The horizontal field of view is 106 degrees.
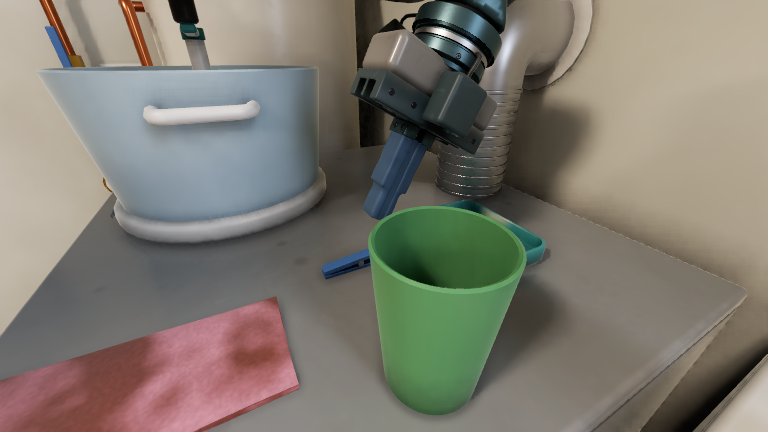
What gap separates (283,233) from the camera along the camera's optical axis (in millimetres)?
340

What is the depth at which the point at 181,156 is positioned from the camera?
0.274 metres

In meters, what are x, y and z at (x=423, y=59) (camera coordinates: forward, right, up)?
(0.195, 0.027, 0.106)

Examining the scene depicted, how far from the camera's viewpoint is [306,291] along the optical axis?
0.255m

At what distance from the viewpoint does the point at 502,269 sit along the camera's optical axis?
15.5 centimetres

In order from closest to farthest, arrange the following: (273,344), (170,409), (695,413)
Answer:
(170,409)
(273,344)
(695,413)

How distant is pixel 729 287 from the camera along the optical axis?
0.851ft

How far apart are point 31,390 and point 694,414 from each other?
0.617 m

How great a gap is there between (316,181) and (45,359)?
295 mm

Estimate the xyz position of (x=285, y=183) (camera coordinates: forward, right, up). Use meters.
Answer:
(0.347, -0.118, 0.039)

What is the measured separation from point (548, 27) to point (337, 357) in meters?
0.420

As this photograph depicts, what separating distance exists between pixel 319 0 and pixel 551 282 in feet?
2.137

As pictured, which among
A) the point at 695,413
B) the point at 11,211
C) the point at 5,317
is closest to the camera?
the point at 695,413

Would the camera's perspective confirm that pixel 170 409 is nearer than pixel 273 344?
Yes

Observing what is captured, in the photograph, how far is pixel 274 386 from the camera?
17.9 cm

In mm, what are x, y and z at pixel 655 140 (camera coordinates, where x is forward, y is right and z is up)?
(319, 299, 83)

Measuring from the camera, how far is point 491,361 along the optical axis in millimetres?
196

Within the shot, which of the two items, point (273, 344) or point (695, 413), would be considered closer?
point (273, 344)

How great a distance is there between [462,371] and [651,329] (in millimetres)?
180

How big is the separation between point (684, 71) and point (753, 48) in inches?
1.71

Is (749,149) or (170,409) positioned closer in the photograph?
(170,409)

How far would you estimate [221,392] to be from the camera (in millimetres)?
175

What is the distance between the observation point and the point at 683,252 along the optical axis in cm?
31.8
